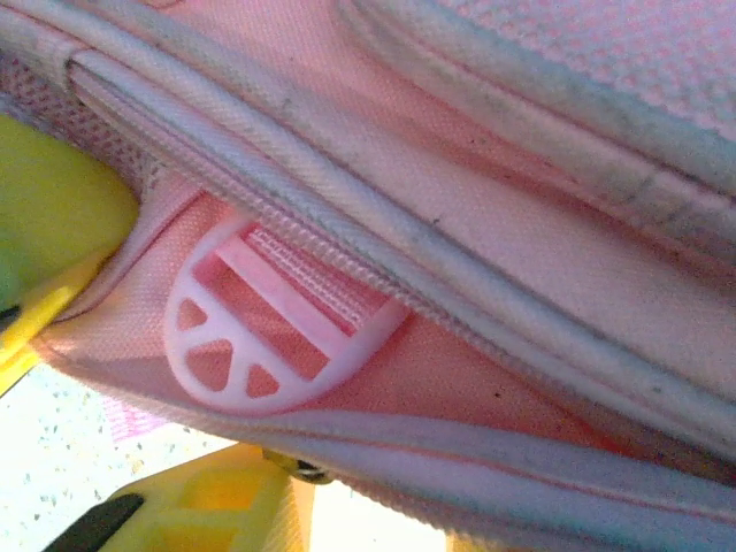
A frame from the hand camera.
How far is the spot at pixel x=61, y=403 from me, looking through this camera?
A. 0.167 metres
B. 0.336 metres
A. 0.167 metres
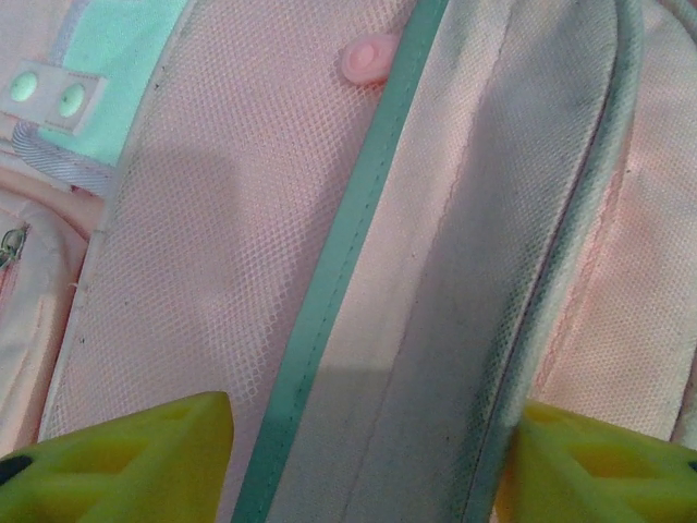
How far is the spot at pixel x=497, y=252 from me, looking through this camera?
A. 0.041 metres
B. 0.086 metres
B. 0.086 metres
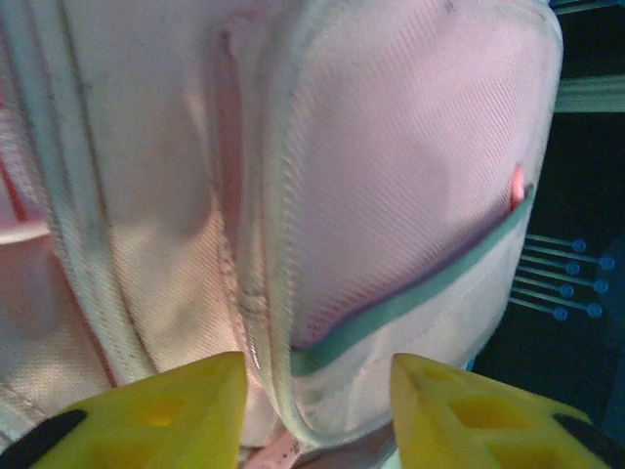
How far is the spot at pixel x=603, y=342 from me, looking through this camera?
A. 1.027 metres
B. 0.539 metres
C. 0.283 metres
B. 0.539 metres
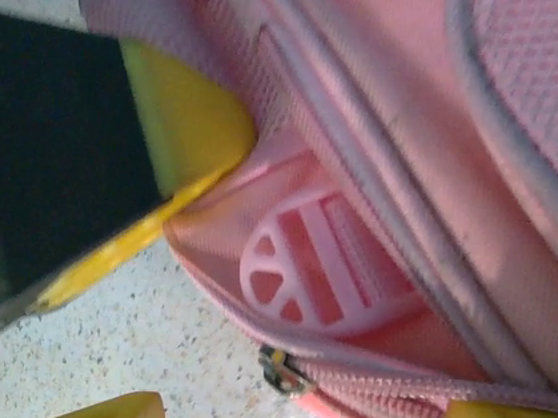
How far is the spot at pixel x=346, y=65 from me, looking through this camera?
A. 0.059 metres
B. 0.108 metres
B. 0.108 metres
